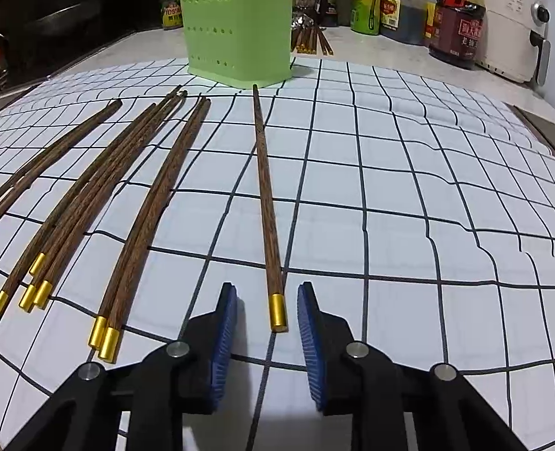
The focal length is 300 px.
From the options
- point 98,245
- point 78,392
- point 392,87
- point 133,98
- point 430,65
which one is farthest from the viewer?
point 430,65

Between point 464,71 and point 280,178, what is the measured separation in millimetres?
559

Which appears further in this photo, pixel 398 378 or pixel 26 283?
pixel 26 283

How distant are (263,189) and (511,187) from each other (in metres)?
0.212

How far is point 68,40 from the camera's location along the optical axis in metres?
0.537

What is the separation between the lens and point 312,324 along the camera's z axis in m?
0.092

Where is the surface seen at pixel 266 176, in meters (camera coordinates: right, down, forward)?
(-0.007, -0.031, 0.188)

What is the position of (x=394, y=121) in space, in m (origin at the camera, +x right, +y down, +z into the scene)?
(0.112, -0.097, 0.253)

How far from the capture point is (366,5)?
54.9cm

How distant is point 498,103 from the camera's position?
348 mm

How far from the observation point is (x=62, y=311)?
120mm

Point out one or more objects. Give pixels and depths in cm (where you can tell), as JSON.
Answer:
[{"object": "green perforated holder", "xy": [238, 32], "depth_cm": 26.1}, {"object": "lone chopstick", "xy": [267, 200], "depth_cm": 17.2}, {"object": "white appliance", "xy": [512, 22]}, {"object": "white grid mat", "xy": [430, 190], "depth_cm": 18.5}]

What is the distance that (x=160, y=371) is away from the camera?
0.214ft

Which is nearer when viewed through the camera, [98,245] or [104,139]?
[98,245]

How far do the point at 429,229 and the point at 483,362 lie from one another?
0.277ft

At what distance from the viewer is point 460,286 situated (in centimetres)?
13.2

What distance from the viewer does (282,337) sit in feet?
0.394

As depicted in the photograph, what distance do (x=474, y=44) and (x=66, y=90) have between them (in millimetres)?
784
